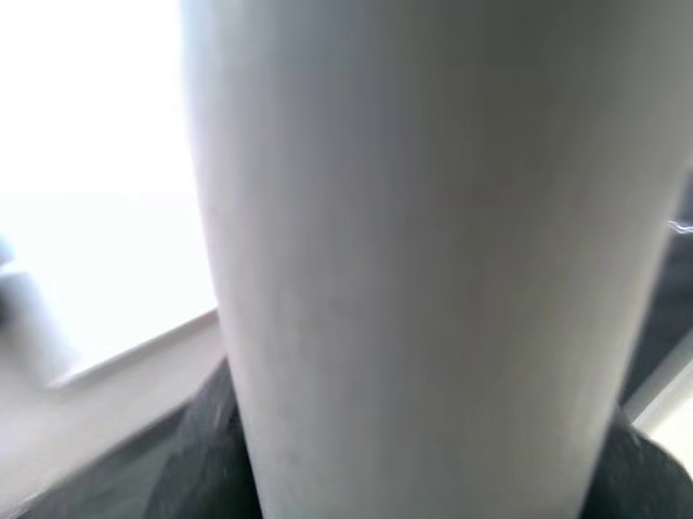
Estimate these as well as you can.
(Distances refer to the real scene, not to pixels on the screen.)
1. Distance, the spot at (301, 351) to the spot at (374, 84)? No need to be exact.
Straight-line distance, the spot at (301, 351) to the spot at (374, 84): 3 cm.
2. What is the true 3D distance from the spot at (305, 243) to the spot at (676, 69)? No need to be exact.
The distance separating the spot at (305, 243) and the spot at (676, 69) is roughly 4 cm.
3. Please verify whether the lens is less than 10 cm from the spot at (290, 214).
Yes.
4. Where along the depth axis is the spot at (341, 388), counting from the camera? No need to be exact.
The camera sees the spot at (341, 388) at a depth of 5 cm.
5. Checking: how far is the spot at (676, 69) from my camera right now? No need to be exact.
The distance from the camera to the spot at (676, 69) is 4 cm.
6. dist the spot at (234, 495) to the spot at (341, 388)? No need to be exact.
Measured point to point, the spot at (234, 495) and the spot at (341, 388) are 2 cm apart.
